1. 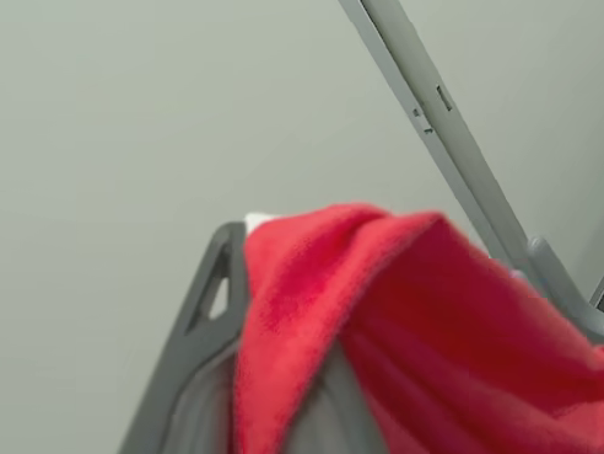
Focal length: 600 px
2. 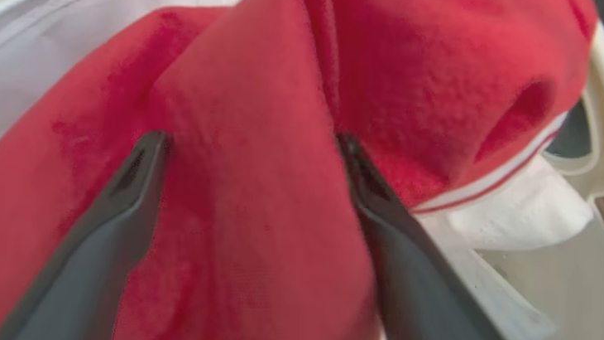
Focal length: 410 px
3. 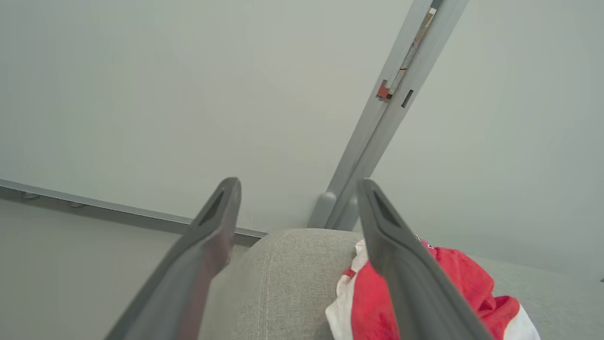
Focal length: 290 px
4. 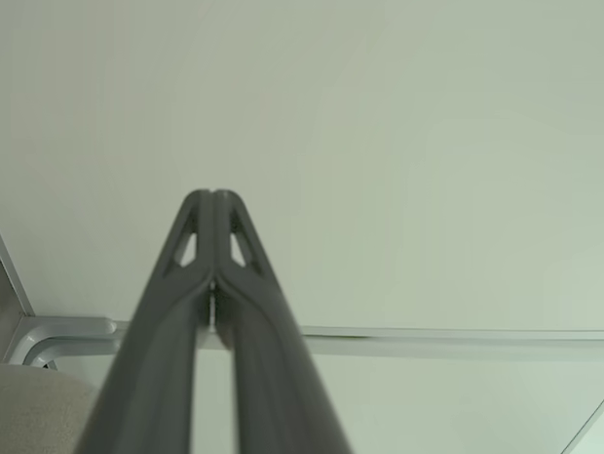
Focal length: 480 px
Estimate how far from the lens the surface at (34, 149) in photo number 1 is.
about 45.7 centimetres

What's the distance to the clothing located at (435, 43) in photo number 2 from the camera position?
about 8.1 centimetres

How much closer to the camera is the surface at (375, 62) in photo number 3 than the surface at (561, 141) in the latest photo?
15.4 centimetres

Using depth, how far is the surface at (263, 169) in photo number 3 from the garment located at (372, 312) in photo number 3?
about 44.1 centimetres

